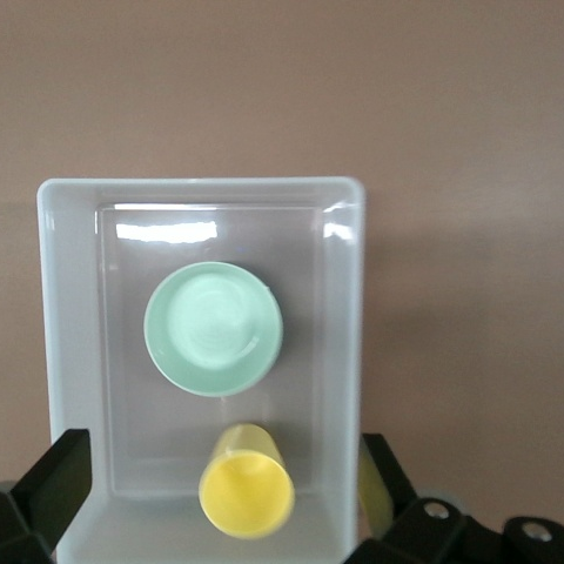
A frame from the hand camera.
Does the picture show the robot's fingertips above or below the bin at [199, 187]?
Below.
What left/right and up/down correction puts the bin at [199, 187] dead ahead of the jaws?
Left 3.4 centimetres, then up 12.3 centimetres.
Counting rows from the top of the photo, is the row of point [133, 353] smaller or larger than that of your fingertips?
Smaller.
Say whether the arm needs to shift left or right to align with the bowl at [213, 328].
Left.
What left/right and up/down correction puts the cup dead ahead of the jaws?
Right 0.1 centimetres, then down 14.7 centimetres.
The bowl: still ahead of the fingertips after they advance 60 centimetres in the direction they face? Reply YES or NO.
NO.
